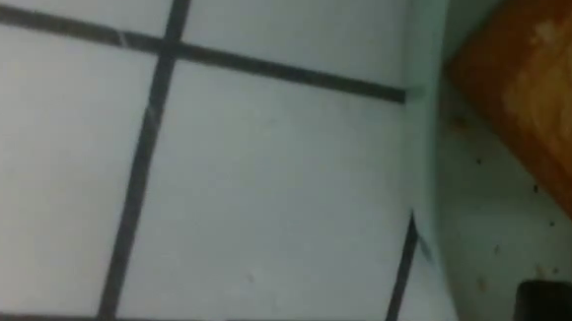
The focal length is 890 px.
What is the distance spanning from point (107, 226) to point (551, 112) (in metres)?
0.077

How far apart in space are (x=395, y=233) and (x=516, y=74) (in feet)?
0.121

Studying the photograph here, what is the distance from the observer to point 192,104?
0.143 meters

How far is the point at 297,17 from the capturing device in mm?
146

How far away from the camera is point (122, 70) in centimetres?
13.7

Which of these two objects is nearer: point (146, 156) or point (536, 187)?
point (146, 156)

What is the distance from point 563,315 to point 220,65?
6.8 cm

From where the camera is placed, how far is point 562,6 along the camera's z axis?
153 mm

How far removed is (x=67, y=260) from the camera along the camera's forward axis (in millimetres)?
140

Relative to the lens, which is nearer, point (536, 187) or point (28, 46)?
point (28, 46)

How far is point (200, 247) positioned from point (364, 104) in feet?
0.121

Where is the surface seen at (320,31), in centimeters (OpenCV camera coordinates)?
(0.6, -2.2, 14.8)

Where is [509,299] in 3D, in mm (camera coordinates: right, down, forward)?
(45, 29, 179)

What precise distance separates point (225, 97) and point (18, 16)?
0.107ft

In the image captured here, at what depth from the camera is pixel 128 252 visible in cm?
14.4

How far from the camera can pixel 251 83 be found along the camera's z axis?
0.146 metres

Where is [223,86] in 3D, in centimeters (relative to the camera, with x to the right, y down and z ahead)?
(-1.0, -1.2, 14.4)

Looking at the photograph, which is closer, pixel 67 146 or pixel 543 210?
pixel 67 146

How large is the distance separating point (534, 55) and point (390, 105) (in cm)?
2.7

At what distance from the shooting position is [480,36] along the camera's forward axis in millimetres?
160

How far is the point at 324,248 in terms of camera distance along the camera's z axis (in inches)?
6.22
